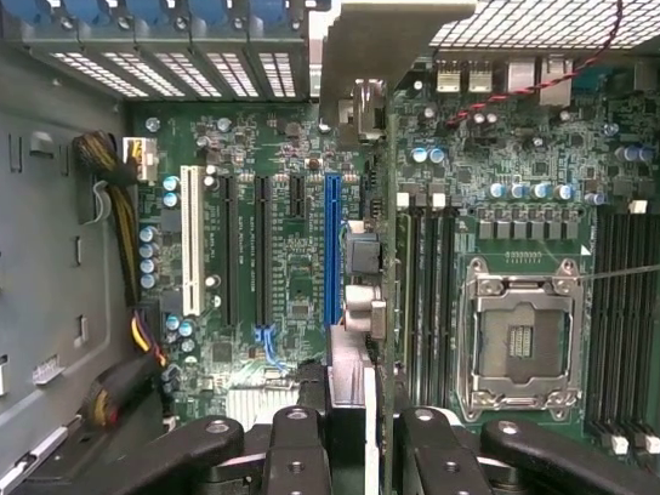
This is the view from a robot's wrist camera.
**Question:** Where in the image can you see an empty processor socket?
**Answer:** (521, 336)

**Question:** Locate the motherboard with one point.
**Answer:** (544, 161)

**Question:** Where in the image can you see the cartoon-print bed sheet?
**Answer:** can't see any cartoon-print bed sheet

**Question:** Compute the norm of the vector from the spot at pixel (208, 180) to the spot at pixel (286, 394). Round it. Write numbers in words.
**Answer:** fourteen centimetres

